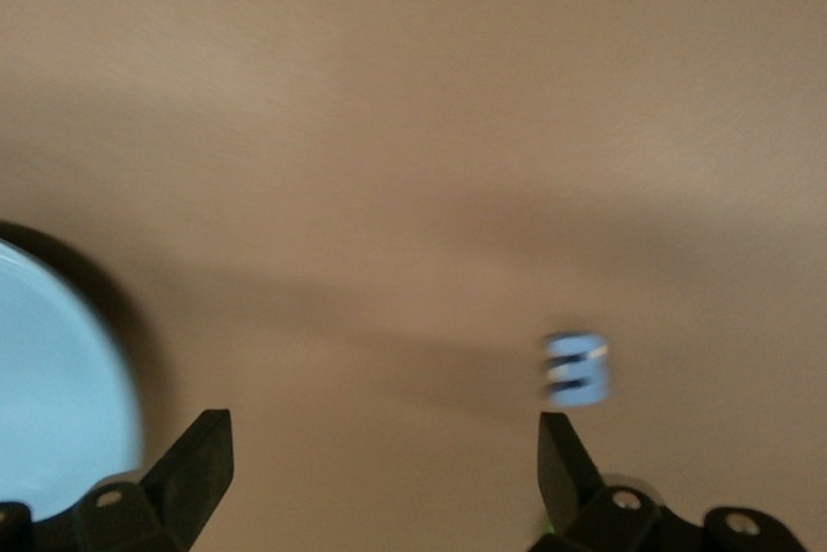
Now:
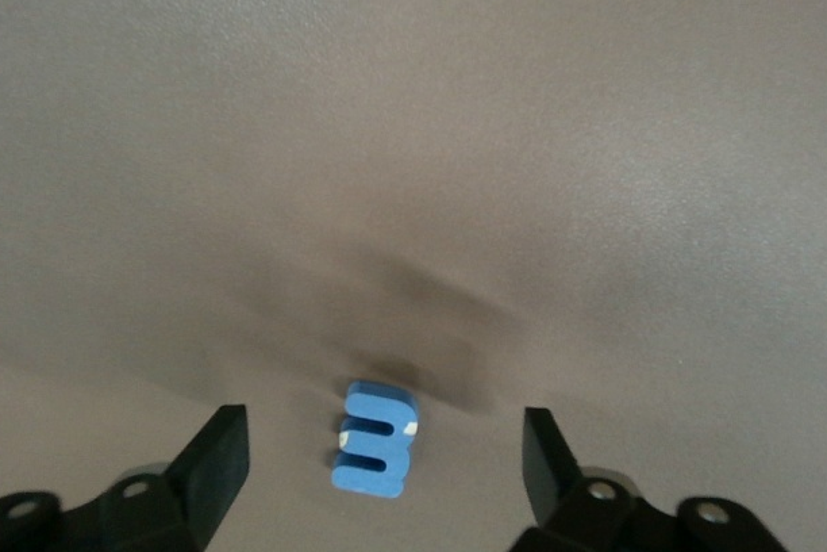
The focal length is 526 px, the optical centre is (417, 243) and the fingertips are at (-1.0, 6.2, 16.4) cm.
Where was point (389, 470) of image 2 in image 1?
[593, 383]
